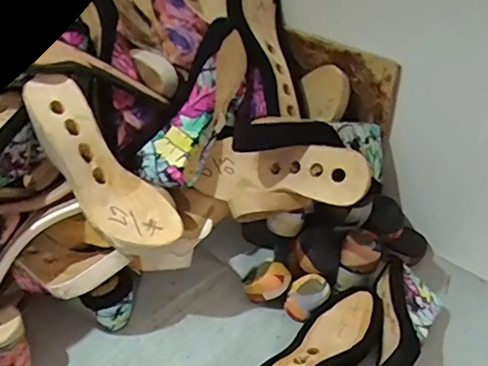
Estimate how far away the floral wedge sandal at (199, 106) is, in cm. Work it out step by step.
Opposite edges: (240, 36), (154, 185)
True size ≈ 21.1 cm
Apparent size = √((240 − 154)² + (185 − 36)²) = 172 px
Focal length ≈ 530 px
Distance = focal length × true size / apparent size = 530 × 21.1 / 172 = 65.0 cm
